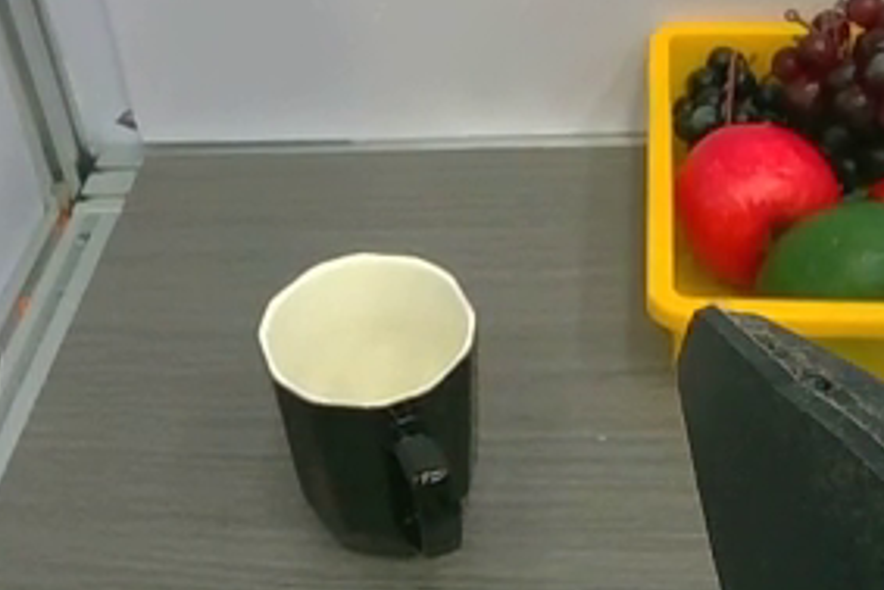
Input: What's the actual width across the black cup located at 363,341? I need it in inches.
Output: Around 2.9 inches, I'd say.
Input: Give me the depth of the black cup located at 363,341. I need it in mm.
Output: The black cup located at 363,341 sits about 510 millimetres away.
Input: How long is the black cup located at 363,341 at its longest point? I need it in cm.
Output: close to 12.1 centimetres
